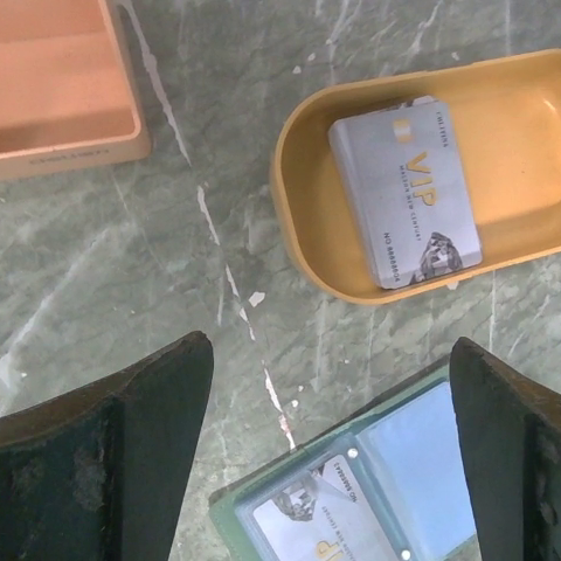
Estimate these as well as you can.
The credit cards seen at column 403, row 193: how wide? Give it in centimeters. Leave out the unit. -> 6.1
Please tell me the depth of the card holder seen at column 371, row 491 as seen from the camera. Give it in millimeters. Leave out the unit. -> 275
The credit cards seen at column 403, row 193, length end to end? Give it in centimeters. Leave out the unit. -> 8.6
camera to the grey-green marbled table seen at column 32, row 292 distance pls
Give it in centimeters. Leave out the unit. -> 23.6
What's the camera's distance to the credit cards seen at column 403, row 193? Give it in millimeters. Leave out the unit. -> 253
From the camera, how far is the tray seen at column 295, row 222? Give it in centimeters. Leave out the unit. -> 25.6
